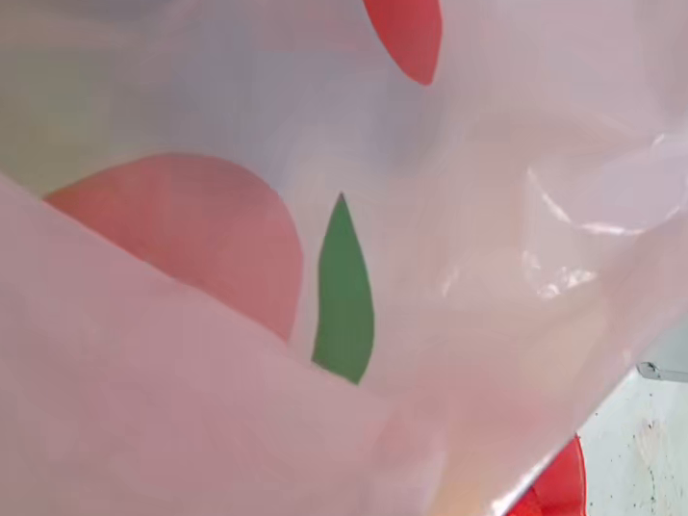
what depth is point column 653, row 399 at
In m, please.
About 0.452m from the camera.

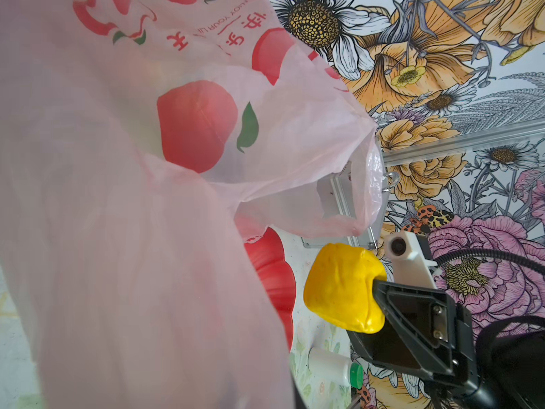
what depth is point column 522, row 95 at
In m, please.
About 0.570m from the camera.

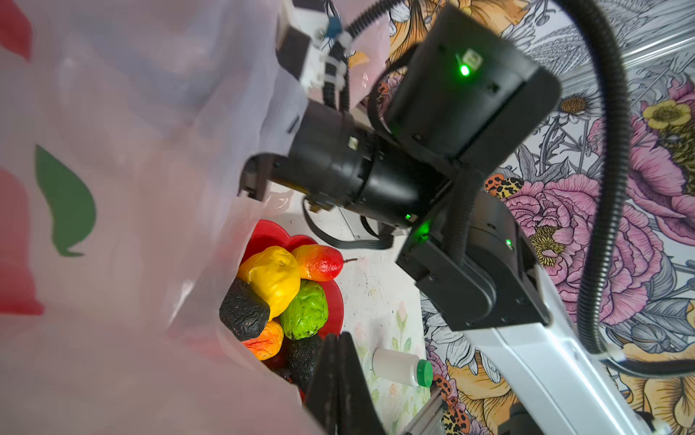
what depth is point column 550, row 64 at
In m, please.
About 0.582m from the camera.

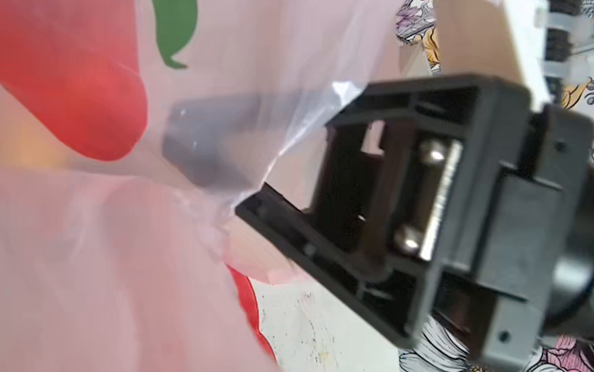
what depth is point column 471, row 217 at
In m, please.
About 0.112m from the camera.

